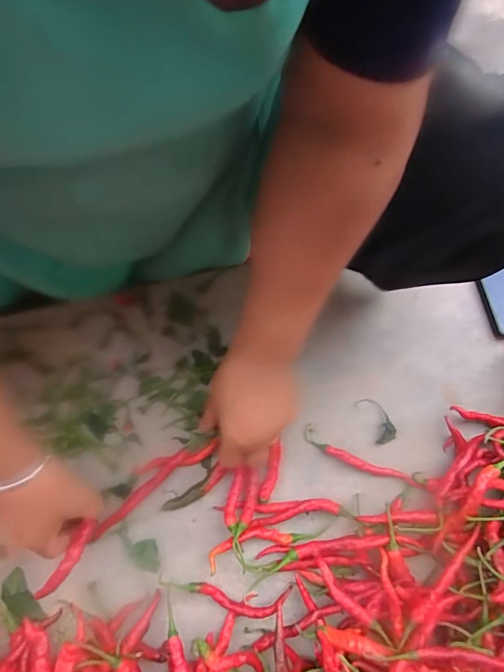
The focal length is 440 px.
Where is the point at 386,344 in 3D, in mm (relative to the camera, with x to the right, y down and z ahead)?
(160, 10, 528)

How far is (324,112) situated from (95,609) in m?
0.480

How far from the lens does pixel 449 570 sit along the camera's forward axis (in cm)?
43.5

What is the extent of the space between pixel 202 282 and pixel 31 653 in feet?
1.322

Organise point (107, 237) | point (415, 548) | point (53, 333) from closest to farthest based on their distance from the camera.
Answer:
1. point (107, 237)
2. point (415, 548)
3. point (53, 333)

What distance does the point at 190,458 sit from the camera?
0.472 metres

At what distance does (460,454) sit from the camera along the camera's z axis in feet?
1.545

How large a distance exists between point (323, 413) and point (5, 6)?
0.433 metres

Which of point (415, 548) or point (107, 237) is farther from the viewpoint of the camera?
point (415, 548)

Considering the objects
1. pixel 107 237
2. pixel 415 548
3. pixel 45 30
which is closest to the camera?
pixel 45 30

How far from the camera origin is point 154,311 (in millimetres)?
512

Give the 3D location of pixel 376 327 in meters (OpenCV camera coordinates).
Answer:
(0.149, -0.010, 0.532)

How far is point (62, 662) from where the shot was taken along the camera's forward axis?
39.3 cm

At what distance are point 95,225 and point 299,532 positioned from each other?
358 mm

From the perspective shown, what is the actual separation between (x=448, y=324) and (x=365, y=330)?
0.103 metres

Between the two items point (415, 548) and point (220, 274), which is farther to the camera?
point (220, 274)

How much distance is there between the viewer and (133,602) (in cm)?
44.3

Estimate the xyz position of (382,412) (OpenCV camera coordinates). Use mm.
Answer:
(146, 86, 498)

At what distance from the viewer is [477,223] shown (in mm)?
301

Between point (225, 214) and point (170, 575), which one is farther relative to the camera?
point (170, 575)

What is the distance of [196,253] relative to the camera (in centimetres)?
47.8

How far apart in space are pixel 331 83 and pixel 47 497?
0.361 m

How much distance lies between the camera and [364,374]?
1.687ft
